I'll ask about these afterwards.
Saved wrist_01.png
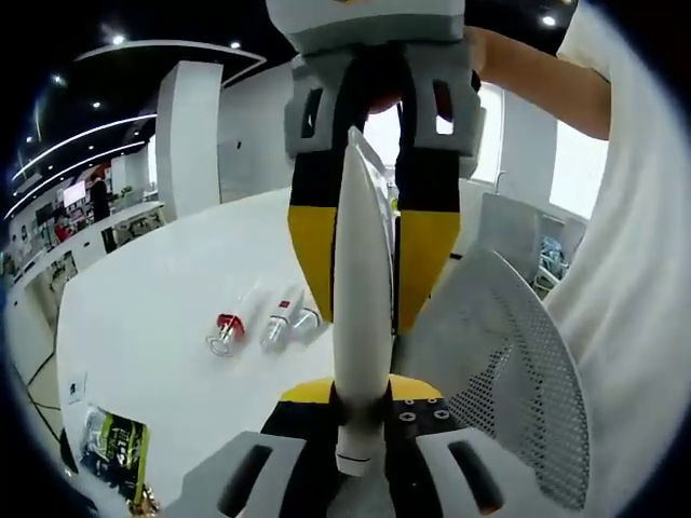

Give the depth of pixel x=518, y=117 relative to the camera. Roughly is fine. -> 1539 mm
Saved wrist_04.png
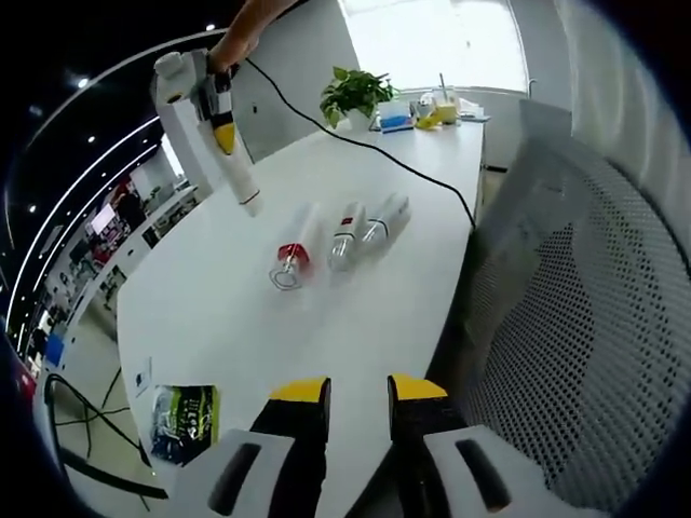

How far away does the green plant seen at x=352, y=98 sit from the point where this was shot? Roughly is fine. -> 851 mm
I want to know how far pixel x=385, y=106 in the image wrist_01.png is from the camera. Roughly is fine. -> 89 mm
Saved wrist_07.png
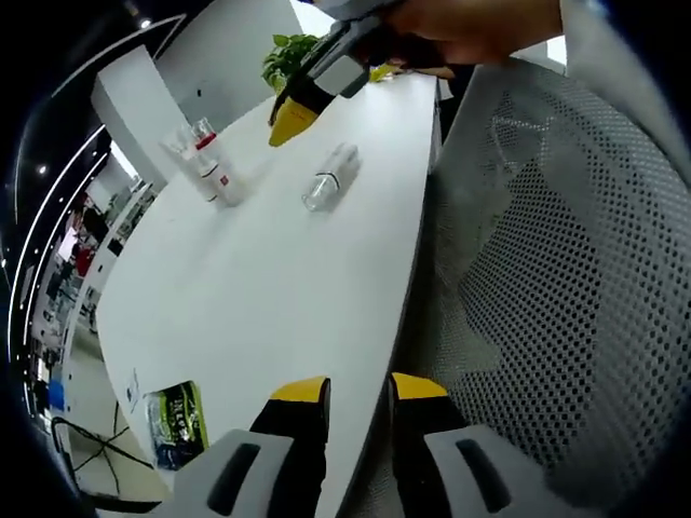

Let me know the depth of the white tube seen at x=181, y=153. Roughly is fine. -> 240 mm
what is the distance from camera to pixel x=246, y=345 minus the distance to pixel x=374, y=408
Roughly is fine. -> 53 mm
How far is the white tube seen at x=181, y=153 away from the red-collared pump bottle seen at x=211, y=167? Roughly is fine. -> 61 mm
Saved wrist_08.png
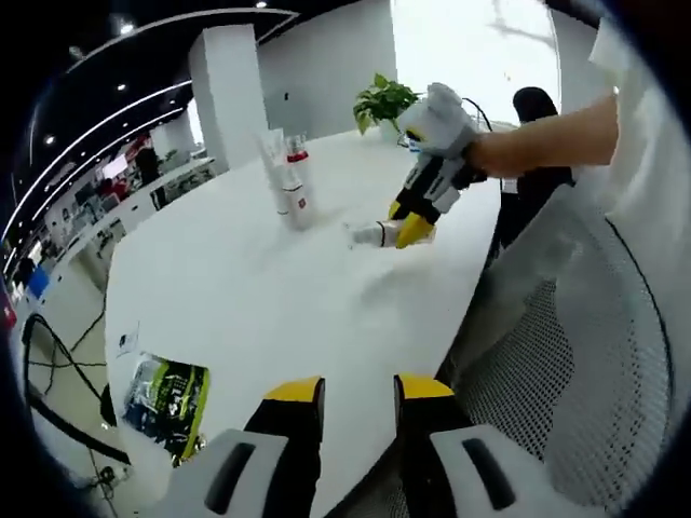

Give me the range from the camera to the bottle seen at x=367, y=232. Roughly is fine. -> 257 mm
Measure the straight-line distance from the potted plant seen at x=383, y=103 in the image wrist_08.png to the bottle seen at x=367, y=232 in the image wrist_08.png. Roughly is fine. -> 1002 mm
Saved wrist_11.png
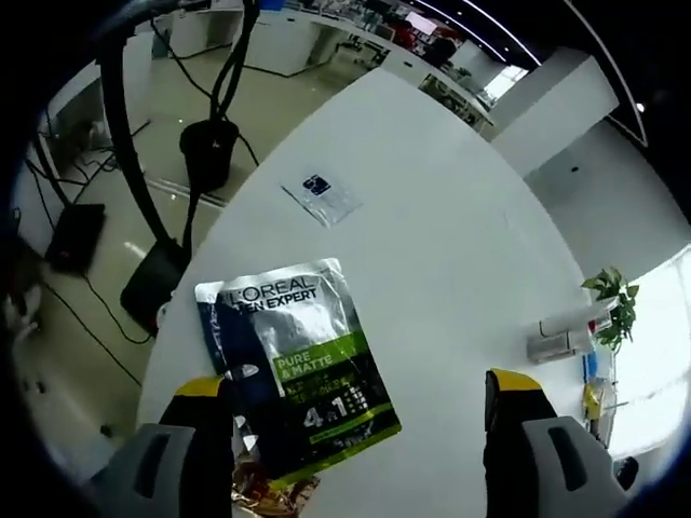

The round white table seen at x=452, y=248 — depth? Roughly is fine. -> 274 mm
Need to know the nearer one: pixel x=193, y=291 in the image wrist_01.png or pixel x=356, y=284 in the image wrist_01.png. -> pixel x=356, y=284 in the image wrist_01.png
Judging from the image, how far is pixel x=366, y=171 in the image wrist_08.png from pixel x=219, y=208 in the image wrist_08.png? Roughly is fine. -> 449 mm
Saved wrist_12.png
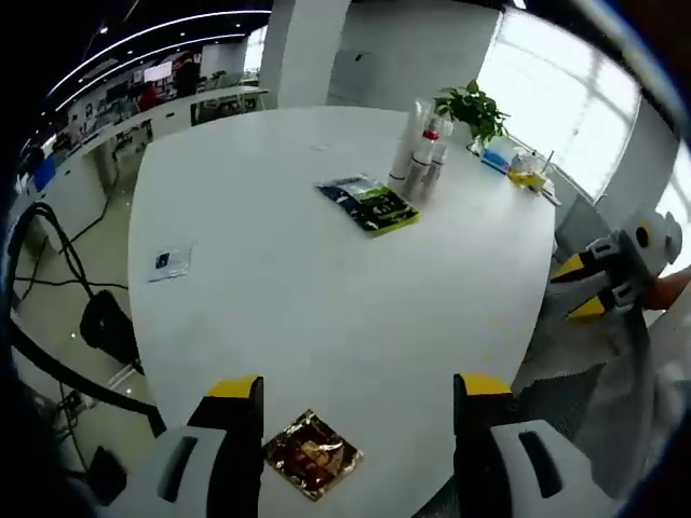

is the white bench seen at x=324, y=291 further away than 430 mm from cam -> nope
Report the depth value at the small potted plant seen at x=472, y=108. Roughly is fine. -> 769 mm
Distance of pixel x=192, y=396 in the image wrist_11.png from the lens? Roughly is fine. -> 69 mm
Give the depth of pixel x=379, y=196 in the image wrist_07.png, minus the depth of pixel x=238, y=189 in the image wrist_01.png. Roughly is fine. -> -2817 mm
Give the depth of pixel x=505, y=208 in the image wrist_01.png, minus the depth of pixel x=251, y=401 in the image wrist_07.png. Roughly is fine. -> 878 mm
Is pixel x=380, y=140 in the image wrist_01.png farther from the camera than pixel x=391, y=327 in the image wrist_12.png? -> yep
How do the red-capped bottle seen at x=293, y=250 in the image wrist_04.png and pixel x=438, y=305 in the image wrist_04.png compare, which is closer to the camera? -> pixel x=438, y=305 in the image wrist_04.png
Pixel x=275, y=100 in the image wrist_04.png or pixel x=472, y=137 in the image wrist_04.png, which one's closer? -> pixel x=472, y=137 in the image wrist_04.png
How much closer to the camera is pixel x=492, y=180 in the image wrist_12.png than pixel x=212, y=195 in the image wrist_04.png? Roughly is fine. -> 267 mm
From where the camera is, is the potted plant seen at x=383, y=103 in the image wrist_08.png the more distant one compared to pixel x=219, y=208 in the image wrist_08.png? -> yep
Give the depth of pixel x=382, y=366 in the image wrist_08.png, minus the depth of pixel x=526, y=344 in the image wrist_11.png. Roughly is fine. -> -88 mm
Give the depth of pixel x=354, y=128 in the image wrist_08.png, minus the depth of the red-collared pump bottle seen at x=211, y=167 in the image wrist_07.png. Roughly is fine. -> 2224 mm
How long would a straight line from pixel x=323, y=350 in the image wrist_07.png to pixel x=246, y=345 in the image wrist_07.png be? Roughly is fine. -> 82 mm
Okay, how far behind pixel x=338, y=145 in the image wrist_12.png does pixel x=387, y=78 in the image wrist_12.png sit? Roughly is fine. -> 1572 mm
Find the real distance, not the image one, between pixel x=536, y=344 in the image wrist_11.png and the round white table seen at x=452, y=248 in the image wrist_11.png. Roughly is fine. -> 232 mm
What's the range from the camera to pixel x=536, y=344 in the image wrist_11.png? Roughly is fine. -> 280 mm
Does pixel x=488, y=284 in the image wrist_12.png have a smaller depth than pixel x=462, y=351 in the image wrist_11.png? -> nope
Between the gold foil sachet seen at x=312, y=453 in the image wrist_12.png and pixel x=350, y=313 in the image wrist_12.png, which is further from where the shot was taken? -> pixel x=350, y=313 in the image wrist_12.png
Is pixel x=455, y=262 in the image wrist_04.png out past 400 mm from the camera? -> nope
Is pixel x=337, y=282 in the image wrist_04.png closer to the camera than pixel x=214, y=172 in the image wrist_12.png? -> yep
